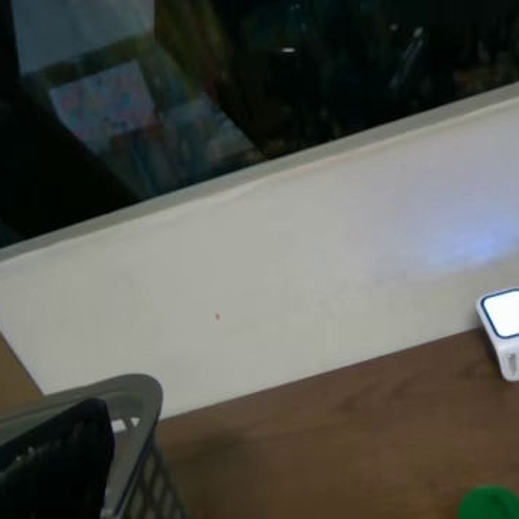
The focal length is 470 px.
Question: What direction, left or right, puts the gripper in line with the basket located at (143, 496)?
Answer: left

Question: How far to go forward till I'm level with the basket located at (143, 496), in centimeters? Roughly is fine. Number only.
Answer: 19

